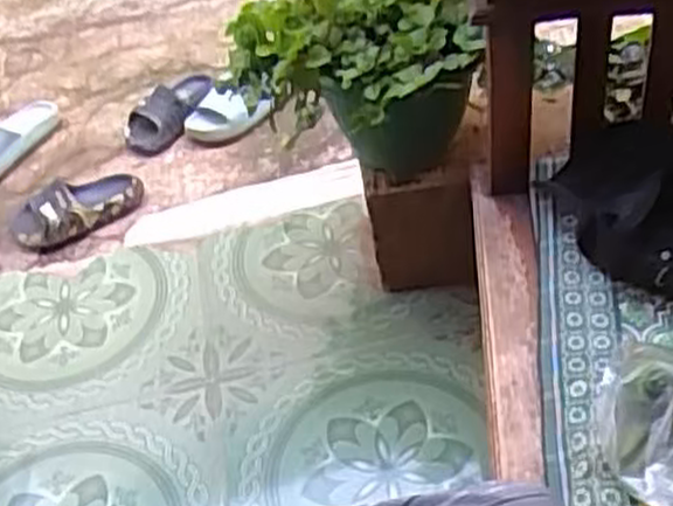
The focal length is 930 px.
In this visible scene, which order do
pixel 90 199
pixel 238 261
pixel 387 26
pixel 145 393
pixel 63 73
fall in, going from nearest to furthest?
1. pixel 387 26
2. pixel 145 393
3. pixel 238 261
4. pixel 90 199
5. pixel 63 73

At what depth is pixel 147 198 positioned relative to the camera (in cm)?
172.9

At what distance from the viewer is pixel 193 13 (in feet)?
7.486

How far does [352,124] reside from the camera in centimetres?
108.4

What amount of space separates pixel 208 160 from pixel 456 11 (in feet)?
2.679

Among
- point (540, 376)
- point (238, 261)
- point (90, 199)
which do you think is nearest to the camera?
point (540, 376)

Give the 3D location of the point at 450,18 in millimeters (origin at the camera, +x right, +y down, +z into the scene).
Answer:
(130, -267, 1055)

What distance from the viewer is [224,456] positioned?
1176 millimetres

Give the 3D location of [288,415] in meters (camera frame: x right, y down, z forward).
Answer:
(-0.063, 0.212, 1.209)

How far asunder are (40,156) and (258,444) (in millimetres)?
957

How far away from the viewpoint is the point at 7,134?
6.093ft

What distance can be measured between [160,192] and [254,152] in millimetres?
188

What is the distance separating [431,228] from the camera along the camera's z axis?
122.6 centimetres

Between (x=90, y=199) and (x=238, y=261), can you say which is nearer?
(x=238, y=261)

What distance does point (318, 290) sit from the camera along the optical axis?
1.354 metres

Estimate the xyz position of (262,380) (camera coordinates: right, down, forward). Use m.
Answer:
(-0.100, 0.172, 1.250)

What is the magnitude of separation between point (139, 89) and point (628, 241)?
138.4cm

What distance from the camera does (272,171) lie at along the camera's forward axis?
1.722 meters

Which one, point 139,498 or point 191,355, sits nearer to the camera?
point 139,498

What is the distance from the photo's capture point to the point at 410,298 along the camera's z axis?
1302 millimetres

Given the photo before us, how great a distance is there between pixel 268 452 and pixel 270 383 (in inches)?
4.12

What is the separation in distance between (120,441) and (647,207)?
2.360 ft

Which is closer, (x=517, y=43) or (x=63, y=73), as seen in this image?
(x=517, y=43)
